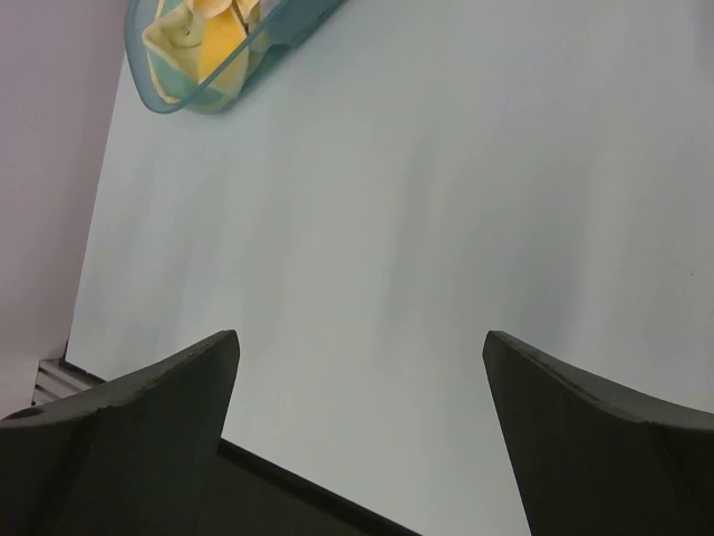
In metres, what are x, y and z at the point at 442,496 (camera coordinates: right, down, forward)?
(0.084, 0.204, 0.376)

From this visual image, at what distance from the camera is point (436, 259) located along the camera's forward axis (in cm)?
40.1

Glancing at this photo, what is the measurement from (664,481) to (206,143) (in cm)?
61.5

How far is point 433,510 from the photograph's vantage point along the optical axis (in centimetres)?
37.8

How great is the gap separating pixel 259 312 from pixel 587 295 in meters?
0.342

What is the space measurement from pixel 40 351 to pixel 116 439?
0.873 metres

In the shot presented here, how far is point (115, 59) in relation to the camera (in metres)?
0.822

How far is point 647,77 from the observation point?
0.330 meters

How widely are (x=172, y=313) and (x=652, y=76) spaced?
586mm

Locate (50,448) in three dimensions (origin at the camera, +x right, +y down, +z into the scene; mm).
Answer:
(-46, 29, 67)

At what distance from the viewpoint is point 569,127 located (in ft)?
1.166

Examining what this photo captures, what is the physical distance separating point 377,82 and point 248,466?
450mm

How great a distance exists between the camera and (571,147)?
35.2 centimetres

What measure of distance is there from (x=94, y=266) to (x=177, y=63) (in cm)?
35.5

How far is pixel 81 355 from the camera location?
70.6 cm

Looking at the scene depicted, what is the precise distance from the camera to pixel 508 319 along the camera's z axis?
362 mm

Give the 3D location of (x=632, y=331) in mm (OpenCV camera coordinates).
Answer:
(214, 50, 316)

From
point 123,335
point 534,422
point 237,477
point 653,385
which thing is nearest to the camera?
point 534,422

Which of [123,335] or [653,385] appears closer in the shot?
[653,385]

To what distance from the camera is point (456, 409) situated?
0.376 metres

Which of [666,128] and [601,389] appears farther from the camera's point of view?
[666,128]

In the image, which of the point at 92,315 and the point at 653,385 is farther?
the point at 92,315

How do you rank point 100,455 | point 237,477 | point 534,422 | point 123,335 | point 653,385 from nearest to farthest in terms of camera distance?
point 100,455
point 534,422
point 653,385
point 237,477
point 123,335
